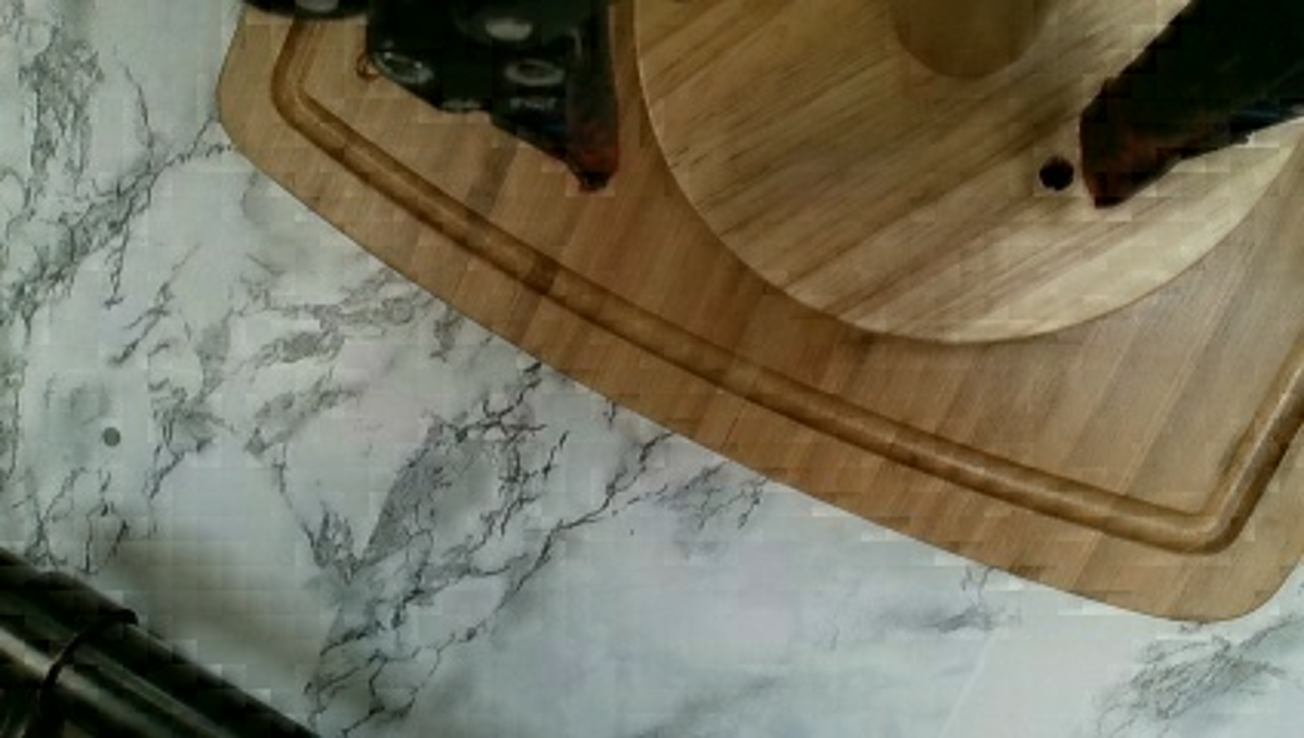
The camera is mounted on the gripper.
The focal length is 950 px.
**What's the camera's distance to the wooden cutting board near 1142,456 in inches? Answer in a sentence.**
The distance between the lens and the wooden cutting board near 1142,456 is 8.7 inches.

